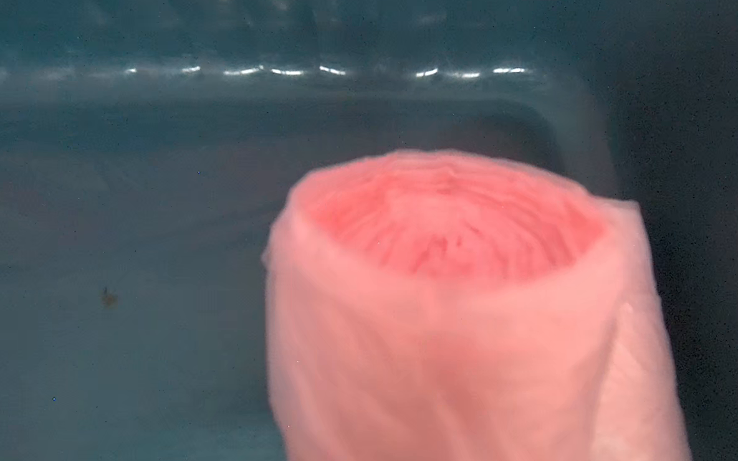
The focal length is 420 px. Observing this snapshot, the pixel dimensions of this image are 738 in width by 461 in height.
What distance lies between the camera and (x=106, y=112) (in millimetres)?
159

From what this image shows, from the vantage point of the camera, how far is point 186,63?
155mm

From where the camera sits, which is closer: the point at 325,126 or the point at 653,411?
the point at 653,411

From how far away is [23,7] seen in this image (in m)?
0.137

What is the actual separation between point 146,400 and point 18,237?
68mm

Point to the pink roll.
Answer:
(448, 350)

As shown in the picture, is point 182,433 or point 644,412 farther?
point 182,433

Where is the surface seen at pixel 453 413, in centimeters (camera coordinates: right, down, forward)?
(1.4, 2.7, 6.7)

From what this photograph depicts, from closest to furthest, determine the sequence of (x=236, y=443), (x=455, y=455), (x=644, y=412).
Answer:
(x=455, y=455) → (x=644, y=412) → (x=236, y=443)

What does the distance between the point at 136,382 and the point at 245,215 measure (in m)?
0.059

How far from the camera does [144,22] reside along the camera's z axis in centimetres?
14.1

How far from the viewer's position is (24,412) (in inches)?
5.74

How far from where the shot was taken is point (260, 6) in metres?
0.135

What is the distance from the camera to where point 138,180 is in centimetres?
15.6

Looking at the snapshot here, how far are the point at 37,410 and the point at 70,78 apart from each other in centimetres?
10.3

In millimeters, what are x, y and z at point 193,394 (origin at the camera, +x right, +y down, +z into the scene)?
(-54, 48, 144)

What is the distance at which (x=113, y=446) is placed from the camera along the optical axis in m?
0.143

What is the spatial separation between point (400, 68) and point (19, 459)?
0.168 m
